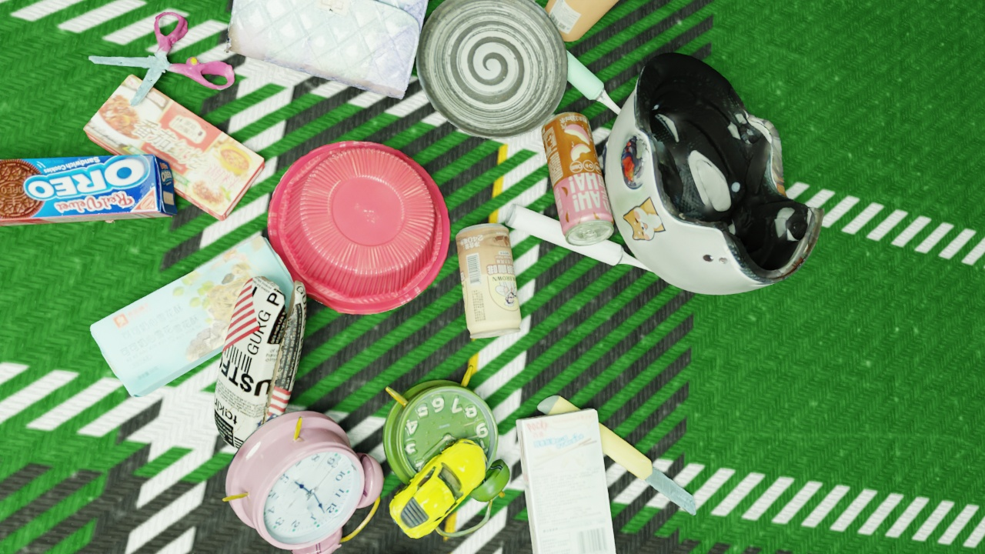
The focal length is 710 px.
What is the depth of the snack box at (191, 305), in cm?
66.9
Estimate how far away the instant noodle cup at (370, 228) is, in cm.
72.8
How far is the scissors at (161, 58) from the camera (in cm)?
71.0
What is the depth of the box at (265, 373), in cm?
65.1
